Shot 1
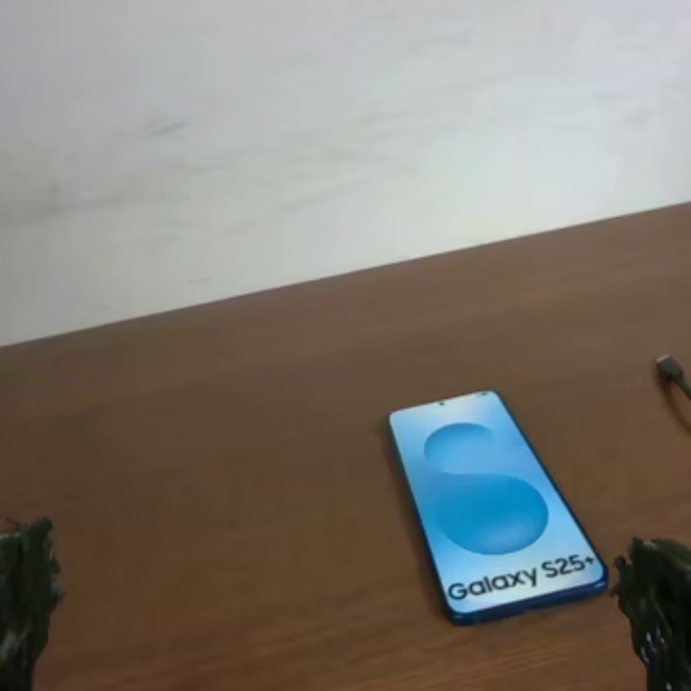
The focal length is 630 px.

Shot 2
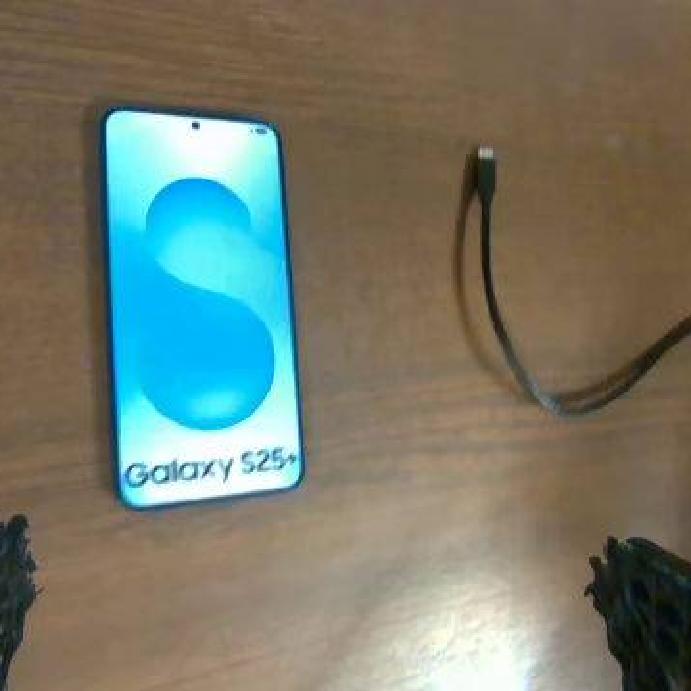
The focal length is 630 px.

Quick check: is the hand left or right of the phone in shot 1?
left
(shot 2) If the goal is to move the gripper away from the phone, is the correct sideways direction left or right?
right
